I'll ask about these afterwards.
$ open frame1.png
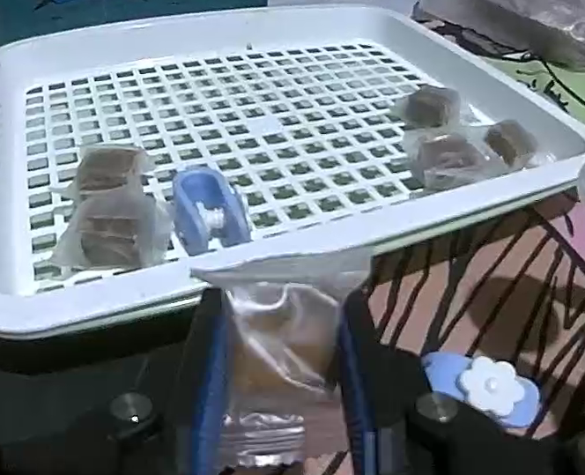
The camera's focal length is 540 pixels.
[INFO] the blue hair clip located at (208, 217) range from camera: 20.8 cm
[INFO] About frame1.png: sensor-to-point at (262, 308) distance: 11.7 cm
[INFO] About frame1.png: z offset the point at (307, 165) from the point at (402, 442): 19.4 cm
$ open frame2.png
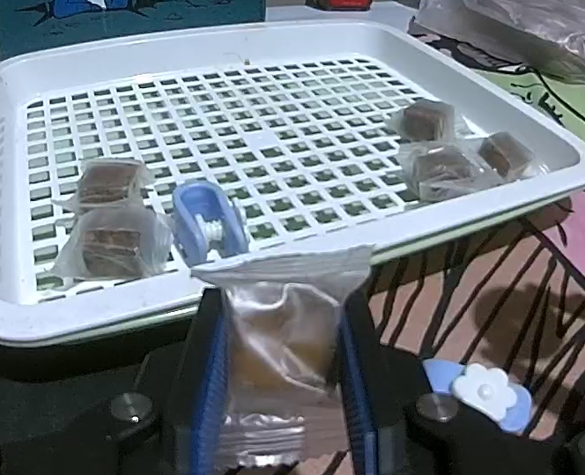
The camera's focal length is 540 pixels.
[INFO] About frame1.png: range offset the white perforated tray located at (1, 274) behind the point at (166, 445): 10.8 cm
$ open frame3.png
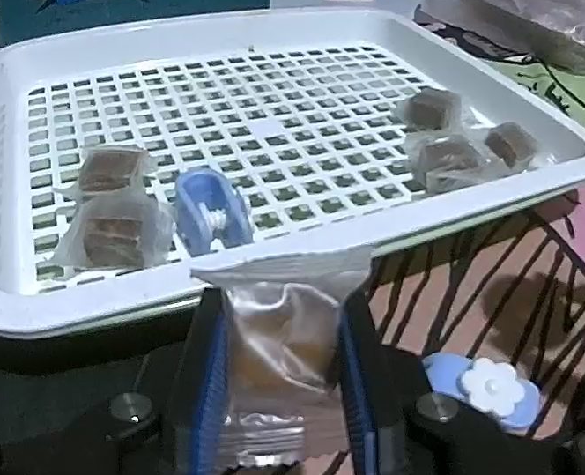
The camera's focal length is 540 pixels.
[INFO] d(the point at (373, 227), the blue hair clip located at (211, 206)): 6.5 cm
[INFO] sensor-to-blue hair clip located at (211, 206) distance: 21.6 cm
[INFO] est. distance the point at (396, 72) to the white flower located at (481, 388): 27.4 cm
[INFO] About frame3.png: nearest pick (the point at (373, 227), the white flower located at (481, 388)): the white flower located at (481, 388)
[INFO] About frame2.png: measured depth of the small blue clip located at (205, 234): 21.3 cm
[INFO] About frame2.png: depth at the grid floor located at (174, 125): 31.3 cm
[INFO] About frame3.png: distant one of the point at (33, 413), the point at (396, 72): the point at (396, 72)
